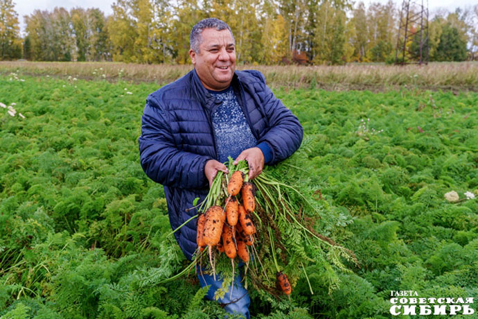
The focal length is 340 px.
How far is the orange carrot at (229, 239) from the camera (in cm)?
218.6
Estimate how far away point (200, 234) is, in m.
2.167
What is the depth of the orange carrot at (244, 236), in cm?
224.0
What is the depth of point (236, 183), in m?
2.104
